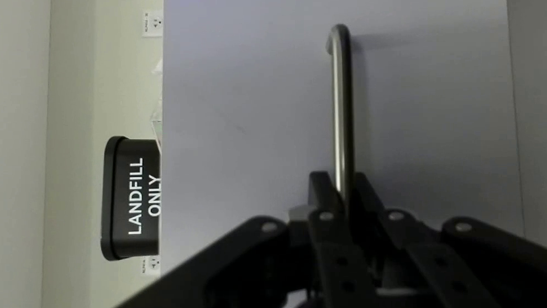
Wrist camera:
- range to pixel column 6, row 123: 34.4 inches
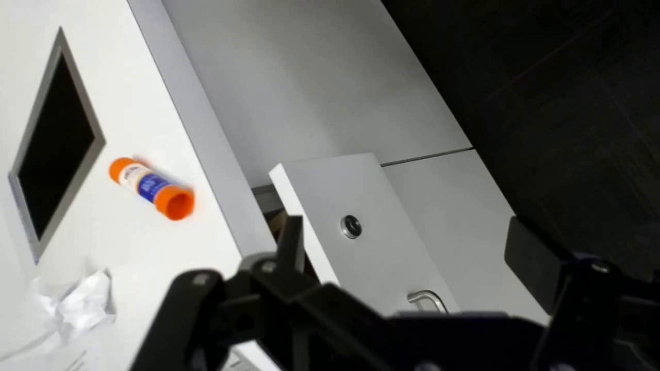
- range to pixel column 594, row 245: 32.6 inches
